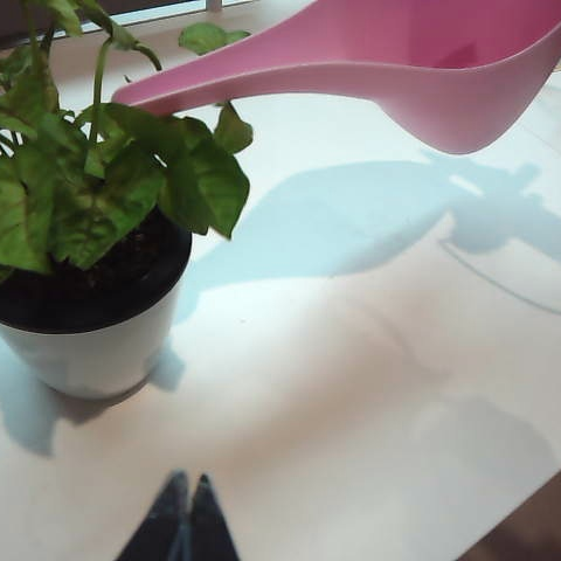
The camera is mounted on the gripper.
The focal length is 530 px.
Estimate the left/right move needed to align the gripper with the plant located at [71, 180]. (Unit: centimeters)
Left by 6.4 cm.
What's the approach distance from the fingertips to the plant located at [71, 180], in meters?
Around 0.149 m.
